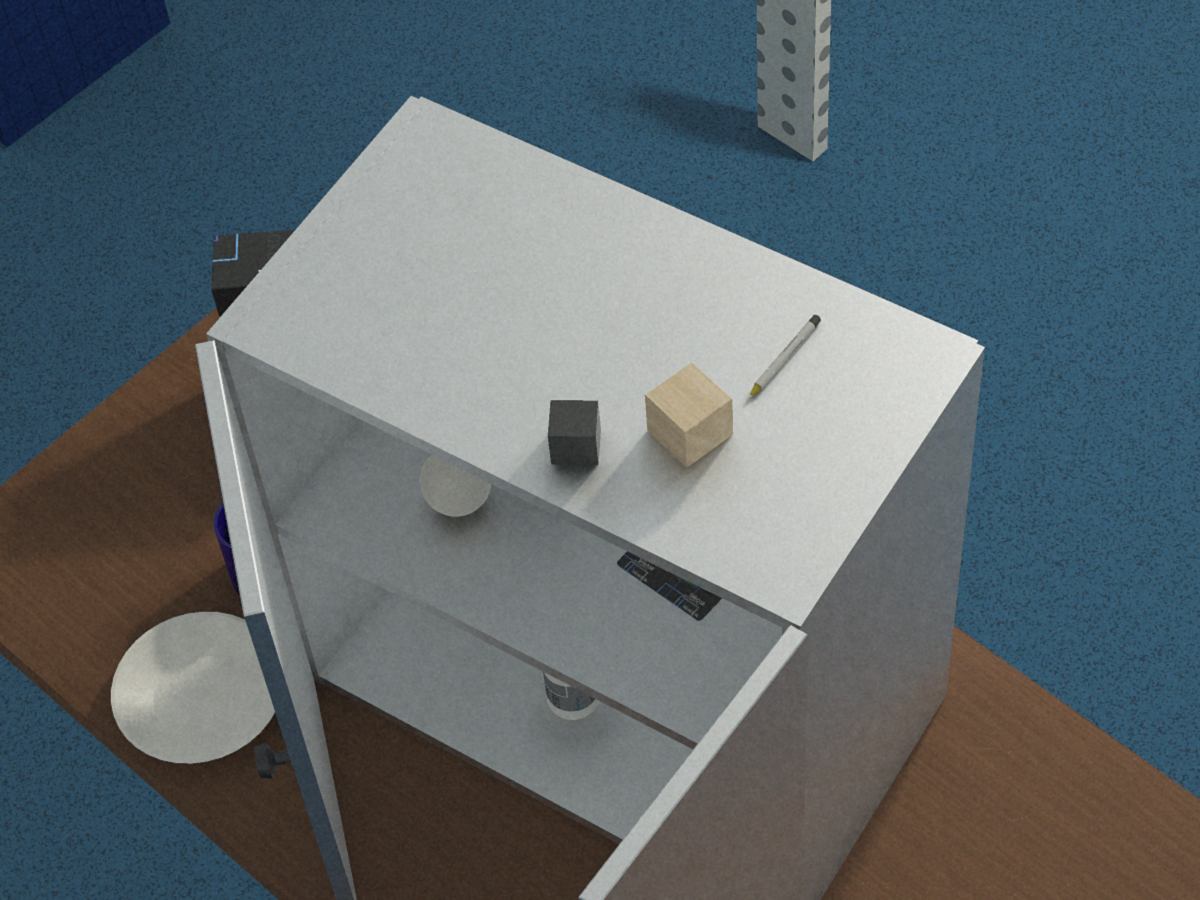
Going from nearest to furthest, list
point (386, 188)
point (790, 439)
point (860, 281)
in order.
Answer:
1. point (790, 439)
2. point (386, 188)
3. point (860, 281)

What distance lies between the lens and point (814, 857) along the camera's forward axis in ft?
6.77

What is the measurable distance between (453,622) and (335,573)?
0.22 metres

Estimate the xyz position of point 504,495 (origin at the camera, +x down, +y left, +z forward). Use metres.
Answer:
(0.037, 0.077, 2.089)

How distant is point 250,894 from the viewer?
319.5cm

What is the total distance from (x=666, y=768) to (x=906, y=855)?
21.5cm

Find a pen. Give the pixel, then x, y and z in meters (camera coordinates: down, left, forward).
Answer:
[785, 354], at (-0.068, -0.132, 1.841)

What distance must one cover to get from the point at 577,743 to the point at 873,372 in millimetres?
545

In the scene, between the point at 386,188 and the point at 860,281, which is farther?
the point at 860,281

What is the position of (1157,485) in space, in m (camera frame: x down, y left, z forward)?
(0.047, -0.744, 3.463)

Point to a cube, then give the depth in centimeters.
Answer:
(689, 414), 177.2 centimeters

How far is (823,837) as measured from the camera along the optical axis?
2.06 metres

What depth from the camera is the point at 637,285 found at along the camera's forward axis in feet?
6.21

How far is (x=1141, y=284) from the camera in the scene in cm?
365.6

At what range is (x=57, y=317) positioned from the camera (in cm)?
373.0

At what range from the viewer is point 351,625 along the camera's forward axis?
7.549 feet

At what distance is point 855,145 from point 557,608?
1940 mm

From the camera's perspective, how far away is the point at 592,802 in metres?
2.20

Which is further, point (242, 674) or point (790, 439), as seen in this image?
point (242, 674)
